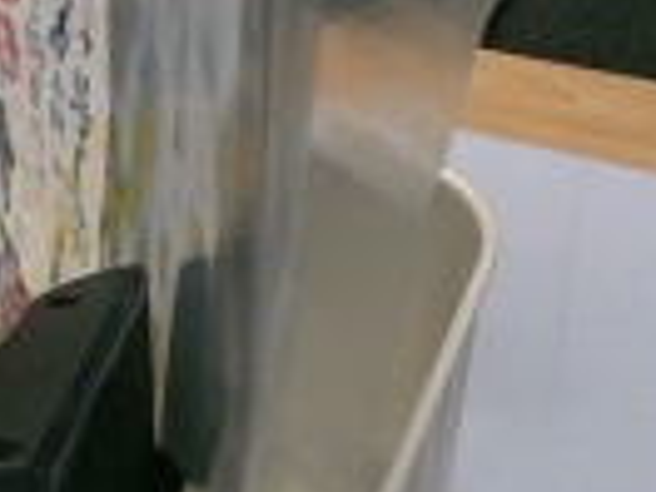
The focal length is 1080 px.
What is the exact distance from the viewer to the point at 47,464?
6.9cm

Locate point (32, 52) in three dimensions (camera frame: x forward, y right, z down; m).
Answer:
(0.149, -0.041, -0.027)

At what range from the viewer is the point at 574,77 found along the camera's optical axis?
41.8cm

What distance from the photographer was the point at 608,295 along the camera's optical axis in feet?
1.05

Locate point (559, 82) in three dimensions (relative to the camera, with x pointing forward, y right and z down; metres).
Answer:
(0.415, 0.088, -0.063)

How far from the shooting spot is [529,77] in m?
0.42

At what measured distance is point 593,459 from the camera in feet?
0.92

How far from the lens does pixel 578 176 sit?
0.36 meters

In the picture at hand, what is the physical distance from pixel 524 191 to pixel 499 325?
5.9cm

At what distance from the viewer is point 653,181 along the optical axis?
0.35m

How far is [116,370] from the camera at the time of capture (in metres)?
0.08

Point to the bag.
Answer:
[275,47]
